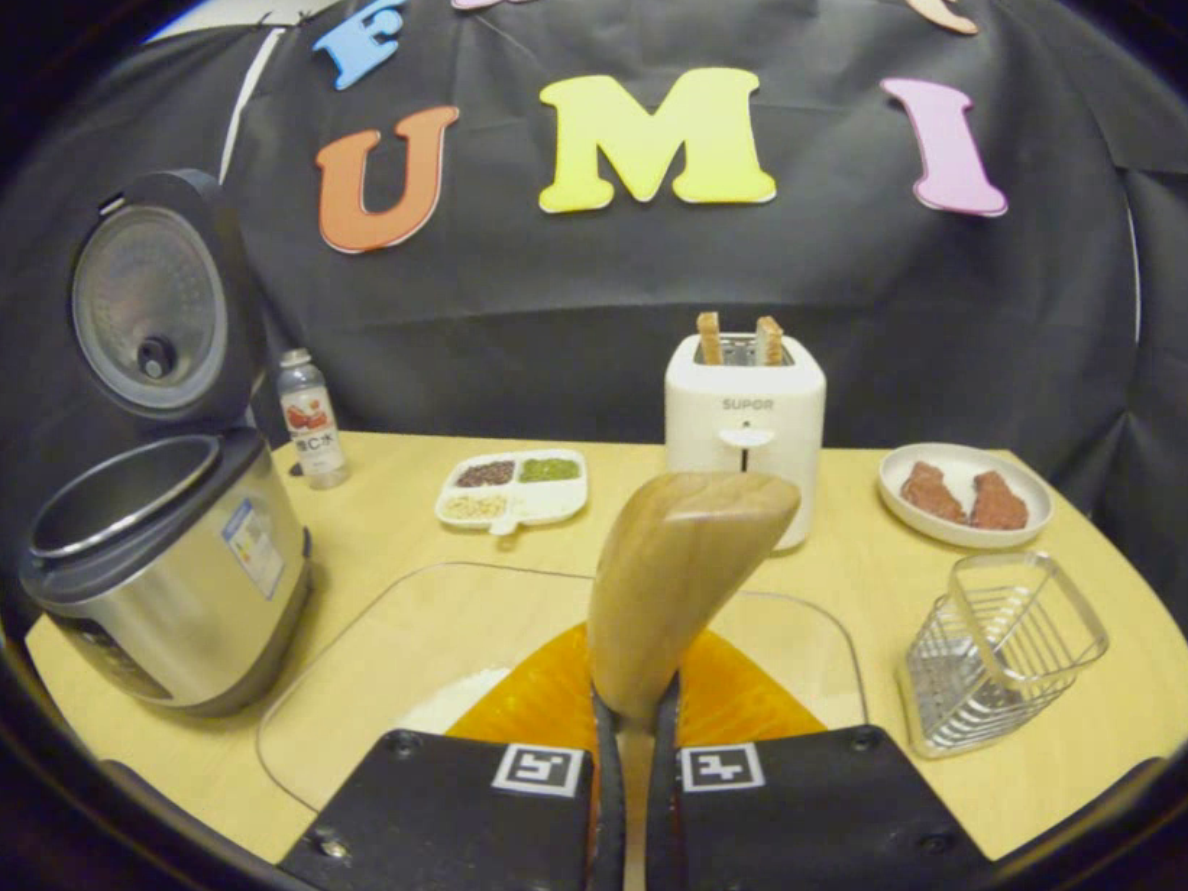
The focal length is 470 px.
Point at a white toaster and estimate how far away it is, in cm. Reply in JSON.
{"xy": [744, 411], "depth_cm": 32.5}
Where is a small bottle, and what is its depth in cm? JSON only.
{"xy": [301, 379], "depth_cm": 44.7}
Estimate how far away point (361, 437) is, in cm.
68.6
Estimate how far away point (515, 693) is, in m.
0.09
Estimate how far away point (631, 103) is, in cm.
53.4
